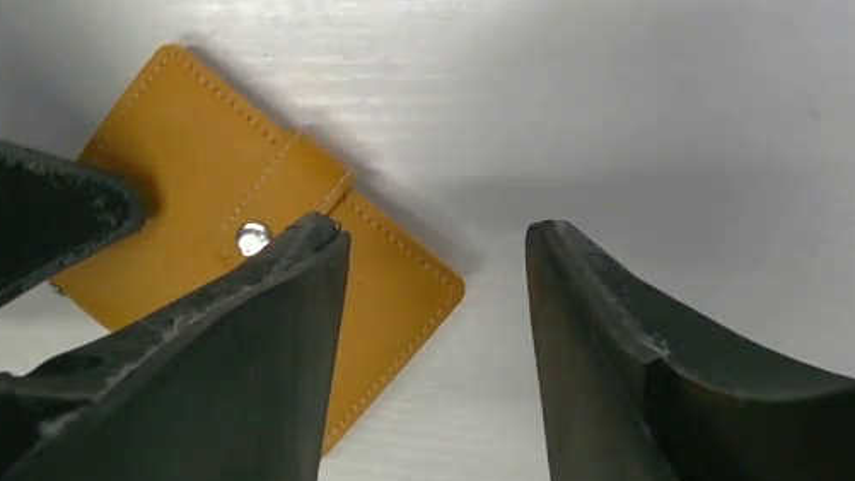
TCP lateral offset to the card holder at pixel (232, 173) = left: 5.4 centimetres
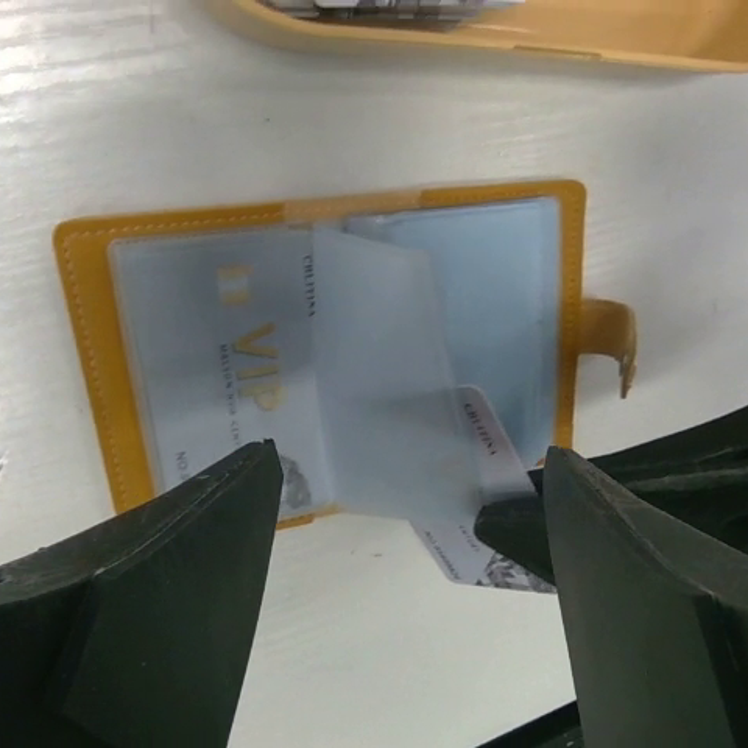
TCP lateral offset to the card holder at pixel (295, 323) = left: 3.8 centimetres
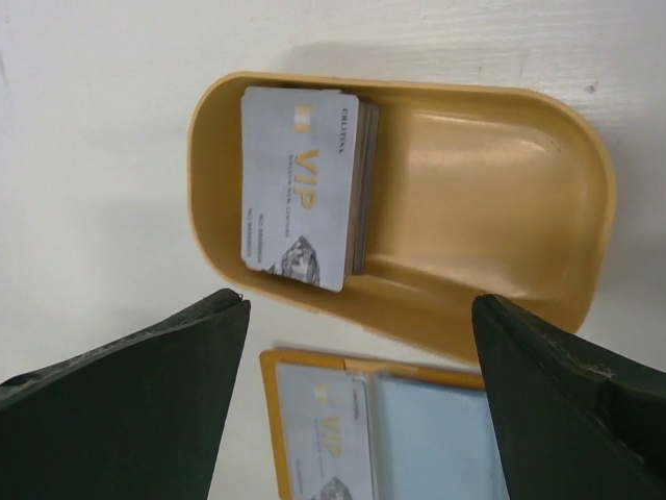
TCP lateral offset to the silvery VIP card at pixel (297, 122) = left: 2.8 centimetres
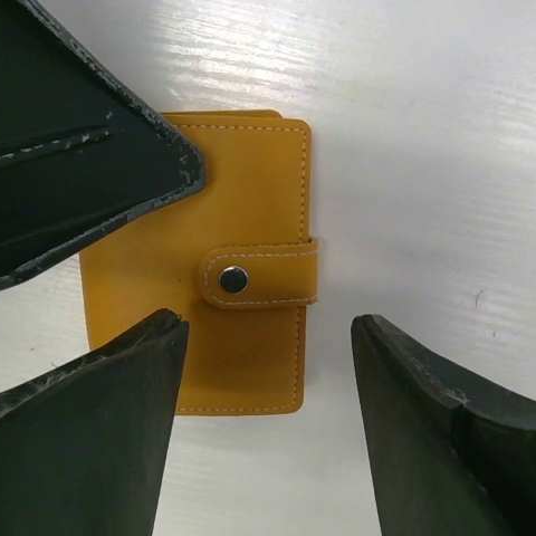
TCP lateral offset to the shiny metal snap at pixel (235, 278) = left: 1.1 centimetres
